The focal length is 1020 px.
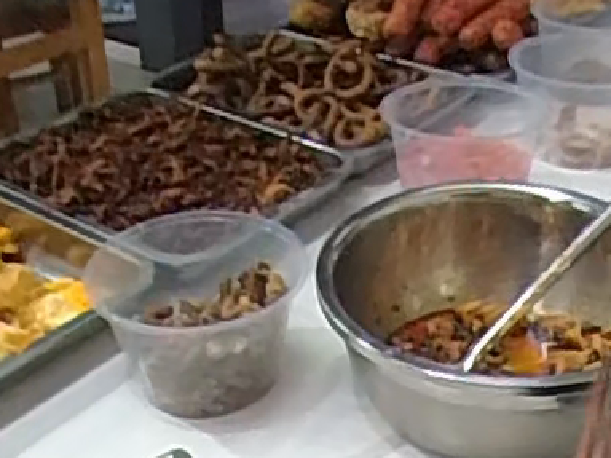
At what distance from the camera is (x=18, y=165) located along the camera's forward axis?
1.09 meters

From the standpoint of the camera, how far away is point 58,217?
1.01m

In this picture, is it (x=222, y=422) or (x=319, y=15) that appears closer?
(x=222, y=422)

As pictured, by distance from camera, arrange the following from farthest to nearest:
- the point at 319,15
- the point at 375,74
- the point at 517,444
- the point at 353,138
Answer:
the point at 319,15
the point at 375,74
the point at 353,138
the point at 517,444

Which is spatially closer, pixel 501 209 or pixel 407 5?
pixel 501 209

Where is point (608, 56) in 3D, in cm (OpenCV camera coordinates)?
(41.7, -23.7, 138.0)

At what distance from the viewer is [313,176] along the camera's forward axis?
1.03m

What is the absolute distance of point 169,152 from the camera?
1040 millimetres

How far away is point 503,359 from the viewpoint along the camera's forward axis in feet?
2.78

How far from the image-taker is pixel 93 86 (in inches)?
110.19

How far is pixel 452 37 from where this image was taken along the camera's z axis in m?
1.34

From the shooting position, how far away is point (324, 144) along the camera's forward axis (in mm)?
1086

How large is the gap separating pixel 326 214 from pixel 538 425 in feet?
1.26

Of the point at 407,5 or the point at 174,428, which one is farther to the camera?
the point at 407,5

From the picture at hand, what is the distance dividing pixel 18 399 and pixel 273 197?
330 mm

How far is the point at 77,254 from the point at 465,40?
24.79 inches

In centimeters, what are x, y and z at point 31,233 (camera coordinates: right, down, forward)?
(-27.3, 0.5, 102.9)

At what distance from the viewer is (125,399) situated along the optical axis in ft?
2.63

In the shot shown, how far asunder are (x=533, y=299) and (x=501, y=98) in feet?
1.60

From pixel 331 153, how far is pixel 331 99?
0.578 ft

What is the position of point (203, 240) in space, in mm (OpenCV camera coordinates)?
(-91, 10, 918)

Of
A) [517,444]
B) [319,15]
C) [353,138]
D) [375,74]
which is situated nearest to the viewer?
[517,444]

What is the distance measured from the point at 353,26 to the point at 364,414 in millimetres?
753
